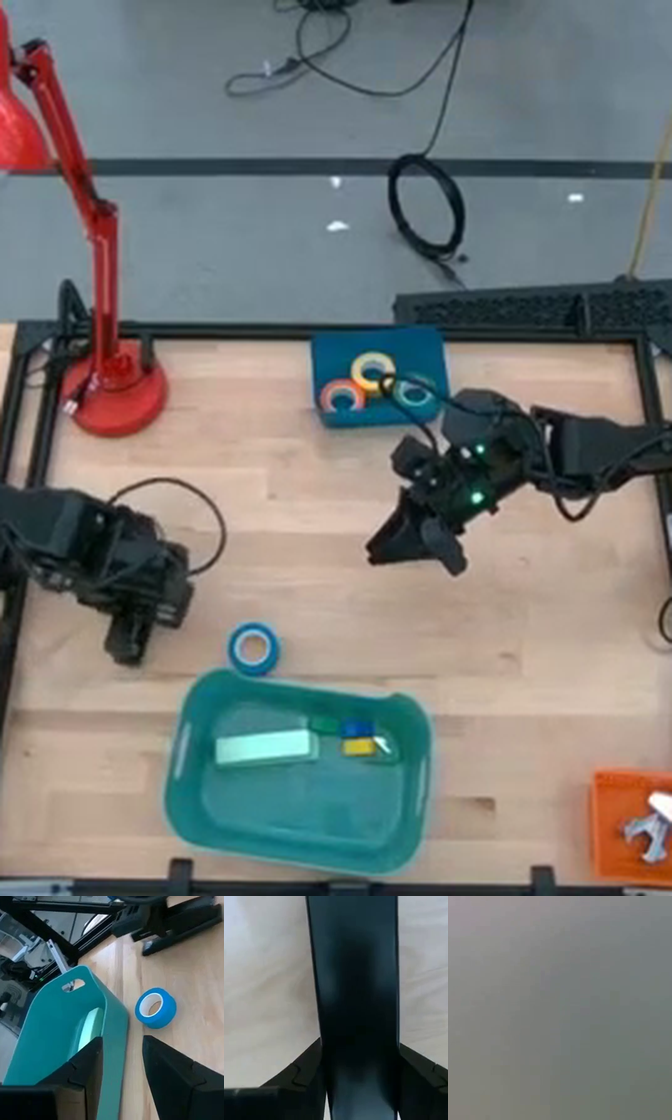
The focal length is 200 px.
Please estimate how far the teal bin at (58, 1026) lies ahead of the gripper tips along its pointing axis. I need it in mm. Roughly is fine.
311
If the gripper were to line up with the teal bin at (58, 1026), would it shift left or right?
left
